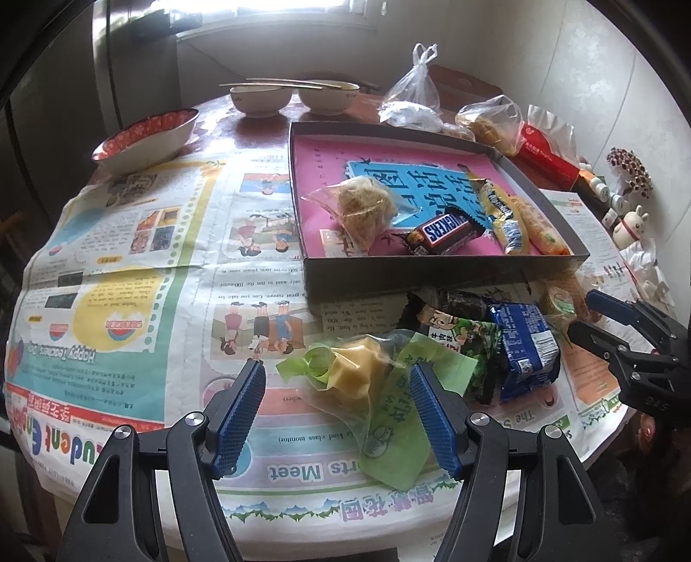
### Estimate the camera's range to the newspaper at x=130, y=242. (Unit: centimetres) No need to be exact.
18

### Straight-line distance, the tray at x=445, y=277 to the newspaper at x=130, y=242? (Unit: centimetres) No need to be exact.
27

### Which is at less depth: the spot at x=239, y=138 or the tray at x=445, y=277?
tray at x=445, y=277

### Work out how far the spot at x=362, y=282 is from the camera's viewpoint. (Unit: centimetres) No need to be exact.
16

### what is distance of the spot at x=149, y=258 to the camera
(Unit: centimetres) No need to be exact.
18

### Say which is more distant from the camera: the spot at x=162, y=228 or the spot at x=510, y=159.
spot at x=510, y=159

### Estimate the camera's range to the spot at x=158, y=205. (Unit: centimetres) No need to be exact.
22

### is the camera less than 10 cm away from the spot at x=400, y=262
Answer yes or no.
no

